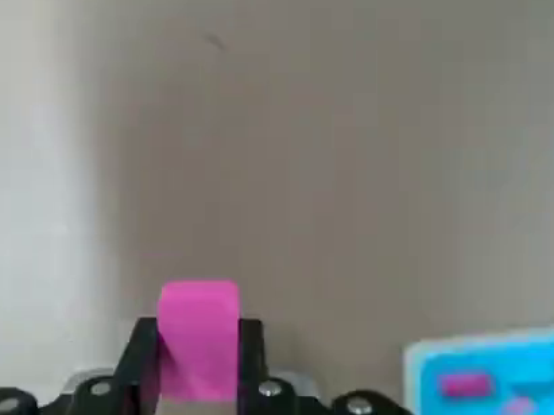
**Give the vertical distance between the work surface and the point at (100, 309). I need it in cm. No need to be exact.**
0 cm

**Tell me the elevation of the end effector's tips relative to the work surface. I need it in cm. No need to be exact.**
8 cm

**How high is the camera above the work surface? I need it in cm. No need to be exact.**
22 cm

